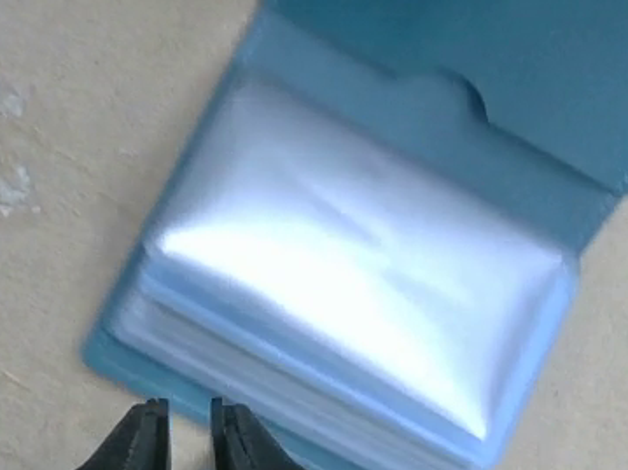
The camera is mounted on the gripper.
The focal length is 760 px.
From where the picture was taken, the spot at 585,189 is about 21.4 centimetres away.
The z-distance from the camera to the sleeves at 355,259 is 18.1 centimetres.
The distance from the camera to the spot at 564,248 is 20.9 centimetres.
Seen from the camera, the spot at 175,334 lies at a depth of 17.6 centimetres.
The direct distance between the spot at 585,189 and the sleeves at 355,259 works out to 7.2 centimetres.
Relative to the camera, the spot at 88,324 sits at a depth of 18.4 centimetres.
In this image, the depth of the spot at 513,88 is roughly 20.9 centimetres.
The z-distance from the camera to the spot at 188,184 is 17.5 centimetres.
